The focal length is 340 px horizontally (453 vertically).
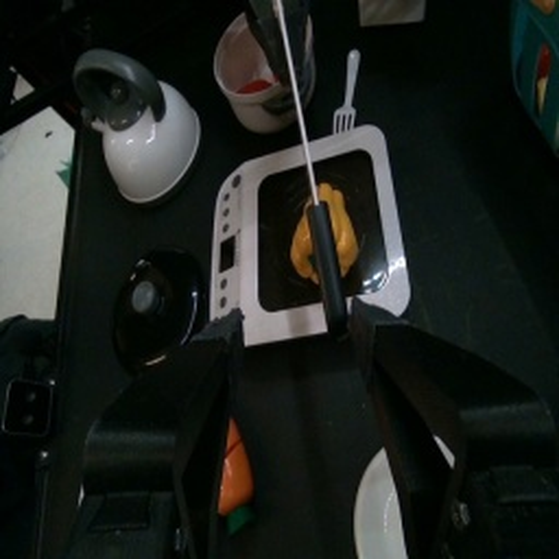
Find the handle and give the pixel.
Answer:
[326, 245]

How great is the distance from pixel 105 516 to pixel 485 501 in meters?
0.08

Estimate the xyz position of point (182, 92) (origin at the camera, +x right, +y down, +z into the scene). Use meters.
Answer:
(-0.140, -0.203, 0.495)

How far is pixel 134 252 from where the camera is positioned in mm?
417

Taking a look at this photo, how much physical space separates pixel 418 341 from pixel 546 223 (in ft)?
0.84

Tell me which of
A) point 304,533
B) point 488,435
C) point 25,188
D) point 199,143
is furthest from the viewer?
point 25,188

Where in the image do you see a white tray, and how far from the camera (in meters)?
(372, 186), 0.307 meters

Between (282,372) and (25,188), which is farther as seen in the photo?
(25,188)

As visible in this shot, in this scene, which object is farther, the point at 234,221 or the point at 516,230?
the point at 234,221

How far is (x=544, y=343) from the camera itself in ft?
0.82

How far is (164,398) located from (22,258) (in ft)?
6.00

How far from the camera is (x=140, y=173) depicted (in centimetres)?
39.9

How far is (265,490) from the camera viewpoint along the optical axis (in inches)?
10.91

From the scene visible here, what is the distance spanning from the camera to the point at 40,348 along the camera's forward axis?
40.1 centimetres

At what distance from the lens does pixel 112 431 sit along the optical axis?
7.4 cm

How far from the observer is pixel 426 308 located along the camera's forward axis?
285 mm

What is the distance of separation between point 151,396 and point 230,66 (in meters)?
0.37

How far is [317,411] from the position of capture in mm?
286

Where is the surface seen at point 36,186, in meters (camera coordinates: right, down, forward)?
(-1.219, -0.350, 1.700)
